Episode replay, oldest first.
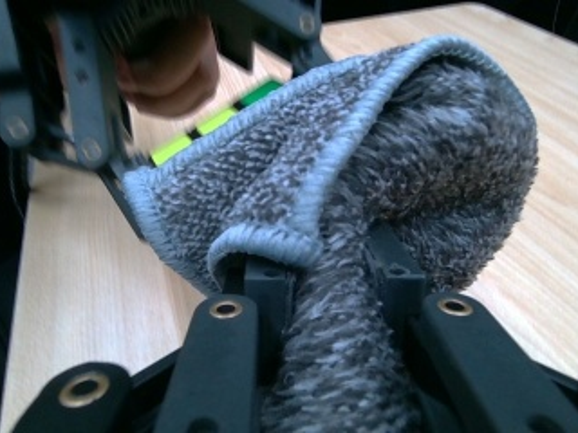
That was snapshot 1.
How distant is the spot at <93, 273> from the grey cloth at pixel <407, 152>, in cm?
The distance separating the grey cloth at pixel <407, 152> and the spot at <93, 273> is roughly 20.9 centimetres.
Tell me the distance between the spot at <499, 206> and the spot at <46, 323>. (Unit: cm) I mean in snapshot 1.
The direct distance between the spot at <499, 206> and the spot at <46, 323> works out to 22.5 centimetres.
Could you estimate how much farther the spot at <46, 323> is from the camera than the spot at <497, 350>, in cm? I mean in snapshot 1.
The depth gap between the spot at <497, 350> and the farther spot at <46, 323> is 15.0 centimetres.
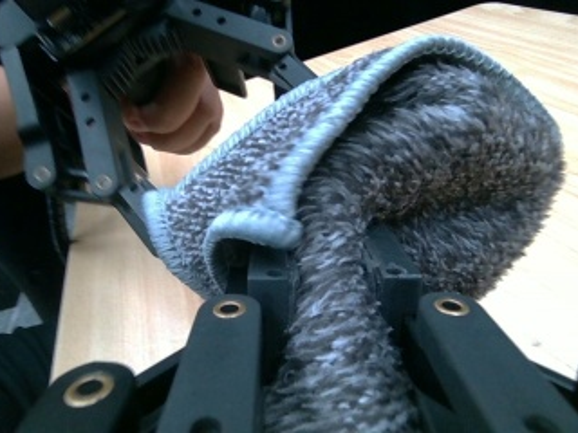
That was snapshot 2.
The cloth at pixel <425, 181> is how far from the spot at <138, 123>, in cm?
A string stretched from the spot at <138, 123> to the cloth at pixel <425, 181> would measure 14.8 centimetres.
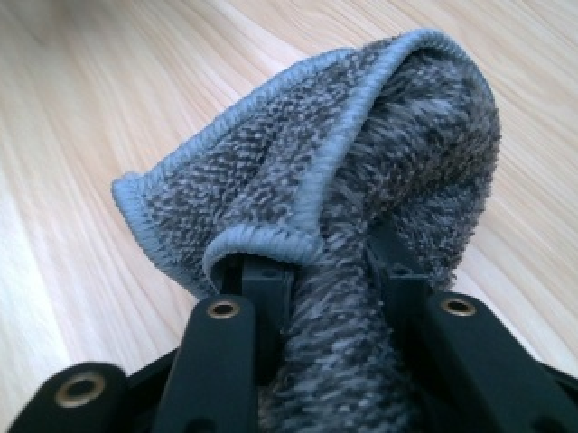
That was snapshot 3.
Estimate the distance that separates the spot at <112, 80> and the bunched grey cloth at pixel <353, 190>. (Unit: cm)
Taking depth into account, the spot at <112, 80> and the bunched grey cloth at pixel <353, 190> are 17.8 centimetres apart.
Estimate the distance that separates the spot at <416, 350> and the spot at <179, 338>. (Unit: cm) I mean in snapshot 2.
The distance of the spot at <416, 350> from the spot at <179, 338> is about 17.9 centimetres.
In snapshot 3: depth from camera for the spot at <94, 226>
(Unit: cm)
Seen from the camera, the spot at <94, 226> lies at a depth of 16.9 centimetres.
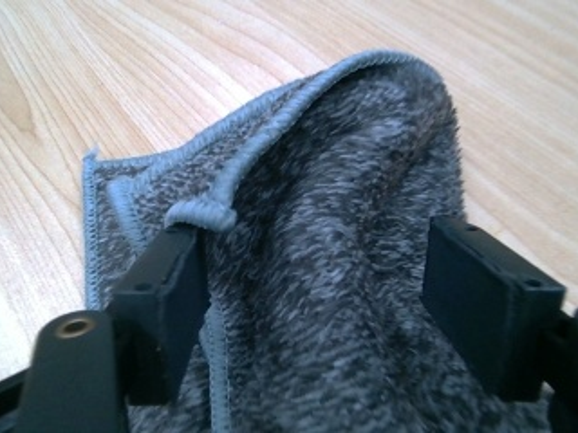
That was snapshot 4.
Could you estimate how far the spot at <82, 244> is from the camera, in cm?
Looking through the camera, the spot at <82, 244> is about 14.7 centimetres away.
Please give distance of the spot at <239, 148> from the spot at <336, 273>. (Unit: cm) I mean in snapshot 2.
Between the spot at <239, 148> and the spot at <336, 273>, the distance is 3.7 centimetres.
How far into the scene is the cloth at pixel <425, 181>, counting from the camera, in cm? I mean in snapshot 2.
From where the picture was taken, the cloth at pixel <425, 181> is about 9.5 centimetres away.
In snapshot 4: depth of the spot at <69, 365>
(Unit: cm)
The distance from the camera to the spot at <69, 365> comes out to 5.4 centimetres.
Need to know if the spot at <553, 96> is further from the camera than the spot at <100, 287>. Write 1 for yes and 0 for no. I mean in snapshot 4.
1
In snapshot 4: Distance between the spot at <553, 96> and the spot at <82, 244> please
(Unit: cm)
Straight-line distance, the spot at <553, 96> to the spot at <82, 244>: 22.6 centimetres.
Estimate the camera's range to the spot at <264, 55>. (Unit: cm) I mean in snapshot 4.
Seen from the camera, the spot at <264, 55> lies at a depth of 20.3 centimetres.
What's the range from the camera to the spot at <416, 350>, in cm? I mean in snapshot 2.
Looking through the camera, the spot at <416, 350> is about 7.1 centimetres away.
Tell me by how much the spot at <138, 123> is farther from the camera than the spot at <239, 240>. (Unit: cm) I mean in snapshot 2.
Behind the spot at <239, 240>, at a greater camera distance, sits the spot at <138, 123>, by 10.0 centimetres.
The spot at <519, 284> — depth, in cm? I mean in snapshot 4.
From where the picture was taken, the spot at <519, 284> is about 6.8 centimetres away.
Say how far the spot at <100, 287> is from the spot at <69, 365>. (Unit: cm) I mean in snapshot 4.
The distance separating the spot at <100, 287> and the spot at <69, 365> is roughly 8.7 centimetres.
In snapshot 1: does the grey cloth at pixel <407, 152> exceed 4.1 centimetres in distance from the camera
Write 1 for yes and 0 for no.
1
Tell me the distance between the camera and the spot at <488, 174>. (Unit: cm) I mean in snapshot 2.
Judging by eye, the spot at <488, 174> is 10.0 centimetres from the camera.
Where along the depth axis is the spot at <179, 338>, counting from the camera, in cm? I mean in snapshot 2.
The camera sees the spot at <179, 338> at a depth of 22.2 centimetres.
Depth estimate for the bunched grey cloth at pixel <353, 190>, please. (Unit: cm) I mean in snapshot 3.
Along the camera's viewing axis, the bunched grey cloth at pixel <353, 190> is 9.1 centimetres out.
